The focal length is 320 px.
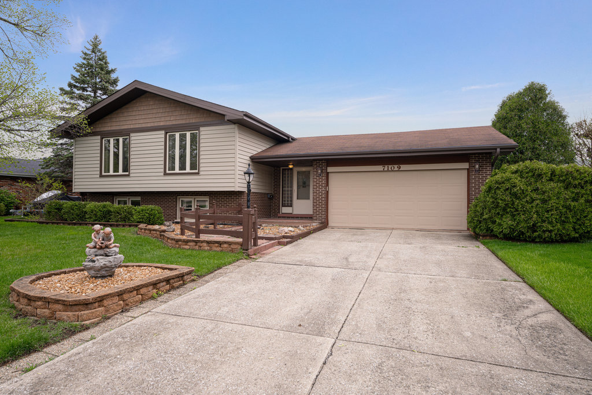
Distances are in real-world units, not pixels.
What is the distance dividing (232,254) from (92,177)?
34.7 ft

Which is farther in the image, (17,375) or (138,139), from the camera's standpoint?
(138,139)

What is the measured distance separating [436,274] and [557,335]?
7.52ft

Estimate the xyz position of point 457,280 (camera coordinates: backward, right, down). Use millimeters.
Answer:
(-5234, 2639, 1364)

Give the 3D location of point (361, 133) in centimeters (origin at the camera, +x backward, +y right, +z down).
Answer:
(-1608, 327, -323)

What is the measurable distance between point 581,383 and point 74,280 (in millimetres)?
5757

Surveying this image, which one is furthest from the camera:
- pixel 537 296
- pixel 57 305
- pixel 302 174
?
pixel 302 174

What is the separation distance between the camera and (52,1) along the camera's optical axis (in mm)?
11102

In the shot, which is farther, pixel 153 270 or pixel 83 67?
pixel 83 67

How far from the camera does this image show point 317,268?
6.07 metres

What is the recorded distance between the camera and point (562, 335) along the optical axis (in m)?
3.31

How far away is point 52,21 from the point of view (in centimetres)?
1137

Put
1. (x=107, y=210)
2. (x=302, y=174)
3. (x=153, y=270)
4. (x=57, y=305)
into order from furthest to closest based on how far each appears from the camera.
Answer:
(x=302, y=174) → (x=107, y=210) → (x=153, y=270) → (x=57, y=305)

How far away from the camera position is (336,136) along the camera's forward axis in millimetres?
15977

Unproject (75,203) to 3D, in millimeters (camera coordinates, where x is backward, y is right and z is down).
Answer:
(-12156, -8395, 242)

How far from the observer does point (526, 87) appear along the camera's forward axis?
82.9 feet

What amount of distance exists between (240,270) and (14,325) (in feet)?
10.5

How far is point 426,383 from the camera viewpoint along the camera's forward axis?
245 centimetres

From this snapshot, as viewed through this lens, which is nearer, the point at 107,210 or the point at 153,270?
the point at 153,270

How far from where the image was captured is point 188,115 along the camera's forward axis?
1259 centimetres

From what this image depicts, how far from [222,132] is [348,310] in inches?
376

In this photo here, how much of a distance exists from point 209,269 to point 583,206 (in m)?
9.03

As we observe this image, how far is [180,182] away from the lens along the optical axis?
1272cm
